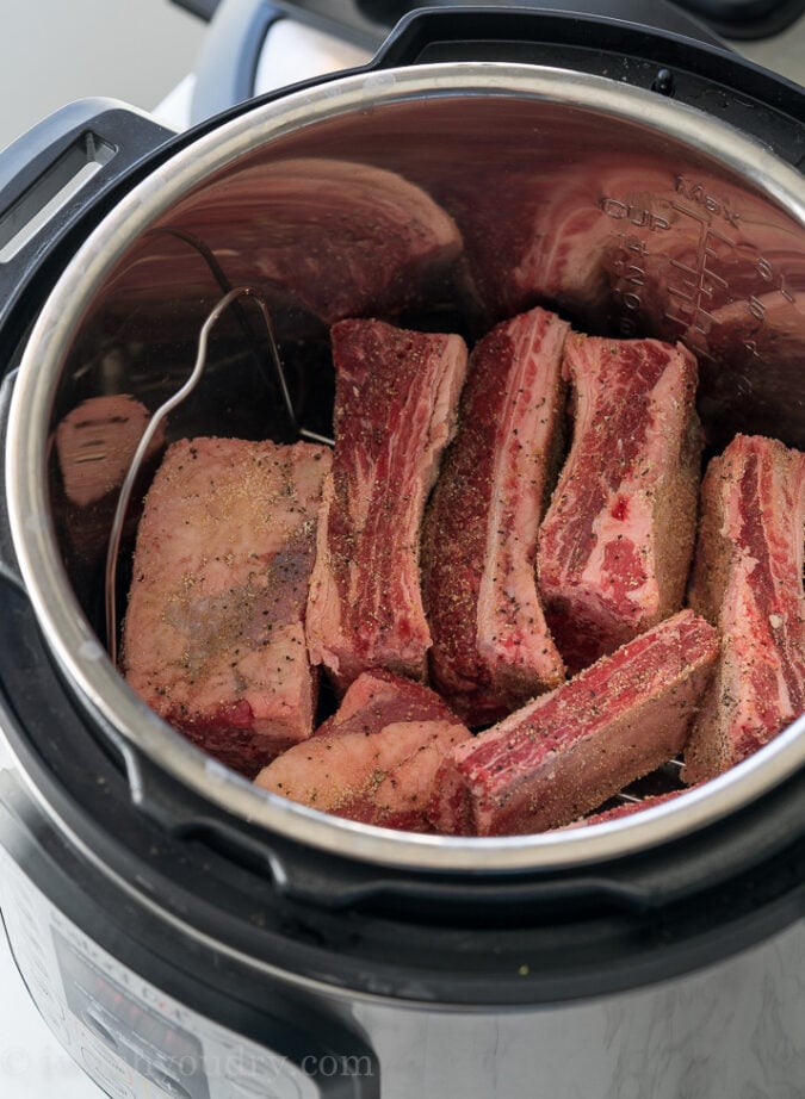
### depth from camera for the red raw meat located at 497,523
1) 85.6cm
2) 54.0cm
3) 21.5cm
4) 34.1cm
2) 54.0cm

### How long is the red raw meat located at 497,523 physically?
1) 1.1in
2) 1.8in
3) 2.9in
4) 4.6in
4) 4.6in

